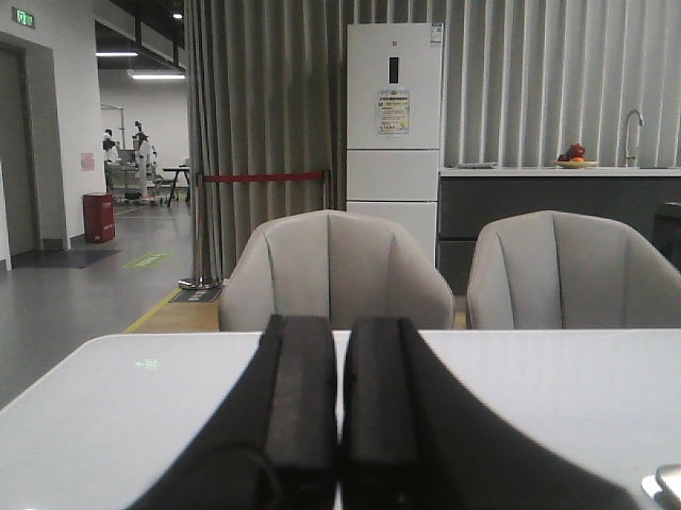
Depth estimate for pixel (582, 306), please.
A) 116.9 centimeters B) 61.5 centimeters C) 32.4 centimeters
A) 116.9 centimeters

which of pixel (561, 232) and pixel (367, 132) does the camera see from farther away
A) pixel (367, 132) B) pixel (561, 232)
A) pixel (367, 132)

How much further from the lens than pixel (531, 332) is pixel (343, 244)?
A) 29.8 centimeters B) 46.7 centimeters C) 115.1 centimeters D) 73.3 centimeters
A) 29.8 centimeters

What's the straight distance from pixel (561, 232) over to pixel (214, 388)?
A) 42.8 centimeters B) 20.7 centimeters C) 88.7 centimeters D) 183.8 centimeters
C) 88.7 centimeters

